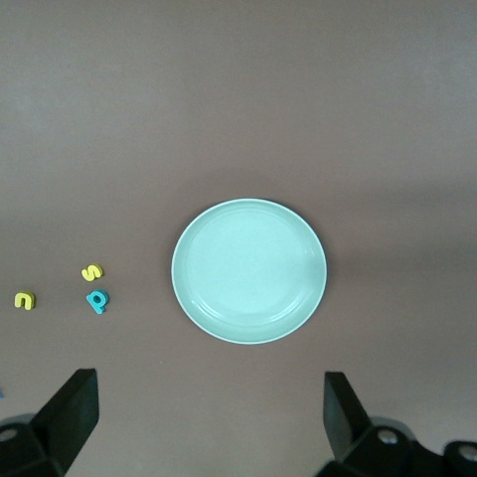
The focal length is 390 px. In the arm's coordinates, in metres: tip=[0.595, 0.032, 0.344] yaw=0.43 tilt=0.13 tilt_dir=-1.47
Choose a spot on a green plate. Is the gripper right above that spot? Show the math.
Green plate: at (249, 262)
Going straight down, the gripper lands at: (240, 222)
Offset right in the image ≈ 0.012 m
Offset up in the image ≈ -0.055 m
Image right, in the arm's axes = (cos(yaw), sin(yaw)) = (cos(0.43), sin(0.43)) = (0.909, 0.417)
Image up, in the arm's axes = (-sin(yaw), cos(yaw)) = (-0.417, 0.909)
Move = offset right × image right + offset up × image up = 0.012 × (0.909, 0.417) + (-0.055) × (-0.417, 0.909) = (0.034, -0.045) m
New position = tip + move = (0.595, 0.032) + (0.034, -0.045) = (0.629, -0.013) m
Distance to move = √(0.034² + (-0.045)²) = 0.056 m
Lined up (within 0.02 m)? 0.056 ≥ 0.02, so no
